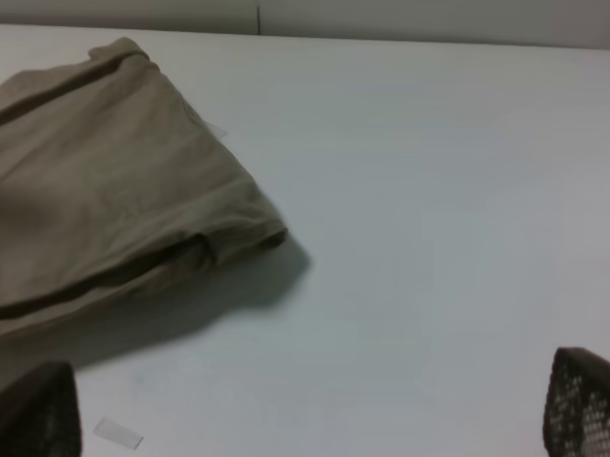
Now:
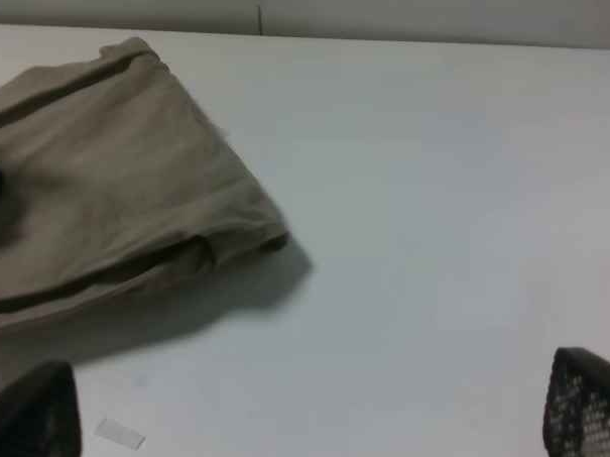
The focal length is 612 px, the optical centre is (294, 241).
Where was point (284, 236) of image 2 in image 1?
[283, 233]
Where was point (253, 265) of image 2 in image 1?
[252, 263]
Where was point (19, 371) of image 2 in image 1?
[21, 376]
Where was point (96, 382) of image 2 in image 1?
[97, 385]
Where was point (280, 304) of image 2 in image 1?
[281, 300]
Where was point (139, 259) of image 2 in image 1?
[140, 260]
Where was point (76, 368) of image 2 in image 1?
[77, 371]
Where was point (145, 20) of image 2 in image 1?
[131, 21]
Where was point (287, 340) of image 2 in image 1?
[290, 336]
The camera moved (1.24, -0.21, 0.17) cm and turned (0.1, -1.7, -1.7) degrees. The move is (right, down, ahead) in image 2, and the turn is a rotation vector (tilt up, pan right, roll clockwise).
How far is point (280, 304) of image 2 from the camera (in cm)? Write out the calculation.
Same point in image 1: (281, 300)
Lens distortion: small
Without the rotation = (281, 300) rotated by (-0.1, 1.7, 1.7) degrees = (297, 301)
Parallax in x = 297 - 280 = 17 px
Pixels from centre = 297 - 294 = 3 px
Depth = (focal length * move right - pixels from centre * move ahead) / parallax = (612 * 1.24 - 3 * 0.17) / 17 = (758.88 - 0.51) / 17 = 758.37 / 17 = 44.6 cm
